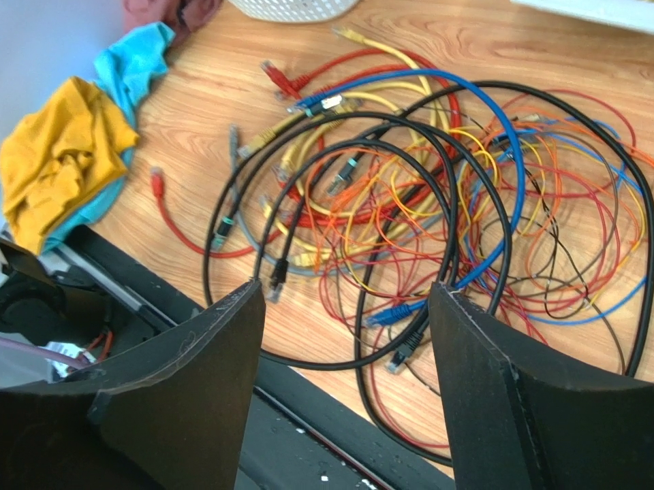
point (141, 390) depth value ... 0.065 m
point-to-point distance point (204, 348)–point (394, 253) ... 0.316 m
point (26, 446) depth estimate ... 0.047 m
depth reading for point (394, 253) ... 0.395 m
depth reading for point (407, 193) ... 0.394 m
